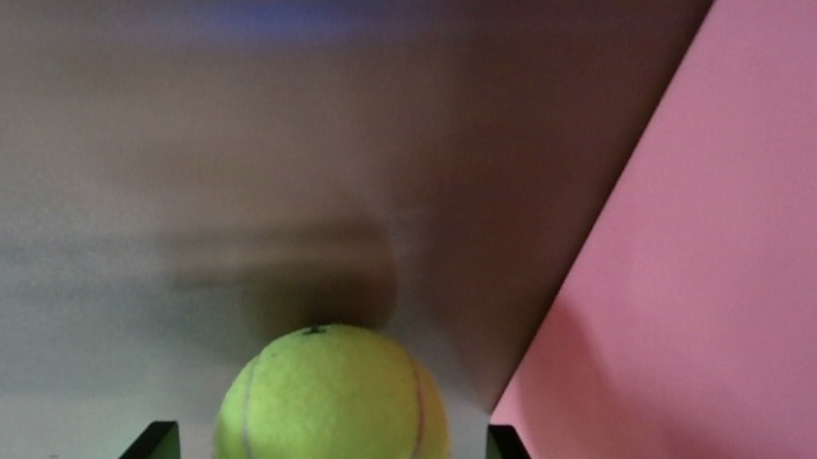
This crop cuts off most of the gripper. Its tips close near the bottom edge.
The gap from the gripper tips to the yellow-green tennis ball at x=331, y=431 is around 1.8 inches.
